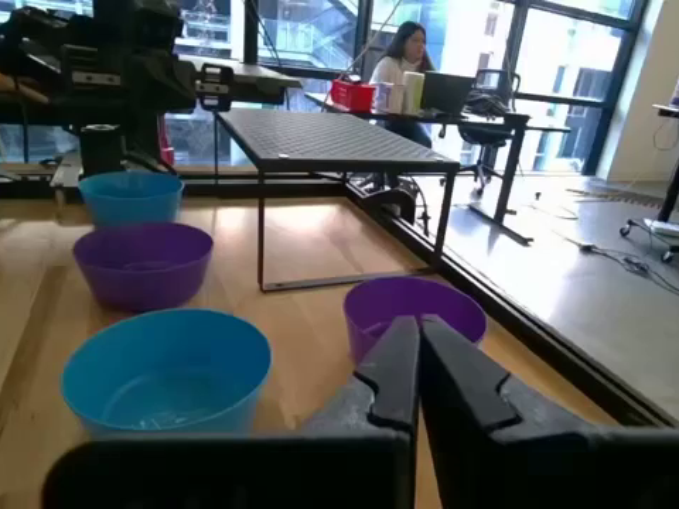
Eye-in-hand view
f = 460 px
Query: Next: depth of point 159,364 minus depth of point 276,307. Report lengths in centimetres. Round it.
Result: -11
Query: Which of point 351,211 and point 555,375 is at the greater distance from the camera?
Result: point 351,211
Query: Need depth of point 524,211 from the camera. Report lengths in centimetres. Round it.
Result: 362
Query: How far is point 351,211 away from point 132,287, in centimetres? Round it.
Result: 39
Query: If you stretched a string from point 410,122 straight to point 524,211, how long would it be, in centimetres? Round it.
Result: 161
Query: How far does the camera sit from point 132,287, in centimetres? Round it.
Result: 41
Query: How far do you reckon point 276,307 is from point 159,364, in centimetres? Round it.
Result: 13
